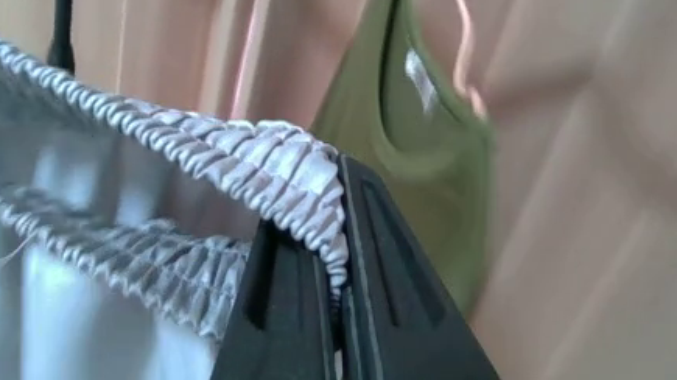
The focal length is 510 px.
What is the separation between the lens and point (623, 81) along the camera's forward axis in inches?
18.61

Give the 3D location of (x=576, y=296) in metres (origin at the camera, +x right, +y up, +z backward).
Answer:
(0.249, -0.113, -0.557)

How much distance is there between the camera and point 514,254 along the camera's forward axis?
1.859ft

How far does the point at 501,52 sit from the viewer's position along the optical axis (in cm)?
49.9

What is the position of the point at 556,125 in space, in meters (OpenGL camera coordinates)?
(0.207, 0.062, -0.505)

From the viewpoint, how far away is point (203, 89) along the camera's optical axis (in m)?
0.647

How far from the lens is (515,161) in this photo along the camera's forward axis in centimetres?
53.2

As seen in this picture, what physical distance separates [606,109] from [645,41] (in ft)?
0.208

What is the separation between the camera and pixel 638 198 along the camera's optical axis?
501 millimetres

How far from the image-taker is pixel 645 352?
1.806 feet

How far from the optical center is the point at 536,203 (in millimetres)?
538

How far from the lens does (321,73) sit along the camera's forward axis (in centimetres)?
58.5

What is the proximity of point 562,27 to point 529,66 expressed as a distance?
4.2 centimetres

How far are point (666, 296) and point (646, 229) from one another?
0.074 metres

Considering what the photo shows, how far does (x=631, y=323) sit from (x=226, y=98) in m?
0.517

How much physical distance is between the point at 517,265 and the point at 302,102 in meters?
0.302

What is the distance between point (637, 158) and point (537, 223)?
10.8cm

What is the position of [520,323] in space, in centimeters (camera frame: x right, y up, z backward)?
(20.4, -15.1, -59.1)
